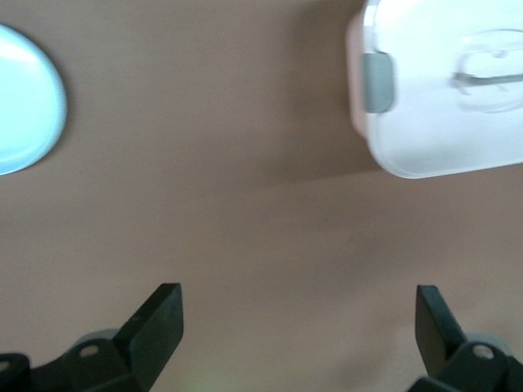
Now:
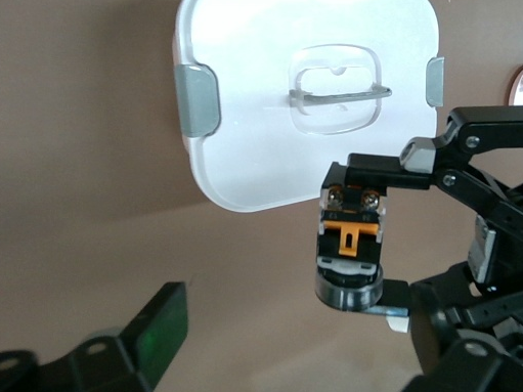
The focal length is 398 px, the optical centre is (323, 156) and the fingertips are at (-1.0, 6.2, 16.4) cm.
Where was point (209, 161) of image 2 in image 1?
[384, 133]
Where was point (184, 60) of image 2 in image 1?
[368, 50]
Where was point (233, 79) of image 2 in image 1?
[406, 64]
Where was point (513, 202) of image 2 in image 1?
out of view
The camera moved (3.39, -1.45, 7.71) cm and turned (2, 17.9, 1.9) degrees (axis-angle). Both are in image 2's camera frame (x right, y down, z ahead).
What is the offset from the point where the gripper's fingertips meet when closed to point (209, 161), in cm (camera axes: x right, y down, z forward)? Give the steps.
In image 1: (384, 133)
Lens distortion: small
Corrected for the turn = (384, 133) rotated by (-2, -17.9, -1.9) degrees = (258, 147)
Disparity in x = 258 − 209 = 49 px
Pixels from centre = 258 − 323 = -65 px
Depth = (focal length × move right − pixels from centre × move ahead) ÷ disparity = (398 × 3.39 − (-65) × 7.71) ÷ 49 = (1349.22 − (-501.15)) ÷ 49 = 1850.37 ÷ 49 = 37.8 cm
Right of the camera = (x − centre x) × depth ÷ focal length = (209 − 323) × 37.8 ÷ 398 = -10.8 cm
Down from the camera = (y − centre y) × depth ÷ focal length = (161 − 156) × 37.8 ÷ 398 = 0.5 cm
Offset = (right, down, depth) − fingertips = (-10.8, 0.5, 37.8) − (-1.0, 6.2, 16.4) = (-9.8, -5.7, 21.4) cm
Between the fingers? no
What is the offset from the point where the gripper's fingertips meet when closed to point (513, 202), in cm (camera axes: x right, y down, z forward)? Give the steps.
In image 1: out of view, so can't triangulate
Depth ≈ 21.1 cm
Right of the camera = (x − centre x) × depth ÷ focal length = (513 − 323) × 21.1 ÷ 398 = 10.1 cm
Down from the camera = (y − centre y) × depth ÷ focal length = (202 − 156) × 21.1 ÷ 398 = 2.4 cm
Offset = (right, down, depth) − fingertips = (10.1, 2.4, 21.1) − (-1.0, 6.2, 16.4) = (11.1, -3.8, 4.7) cm
Between the fingers? no
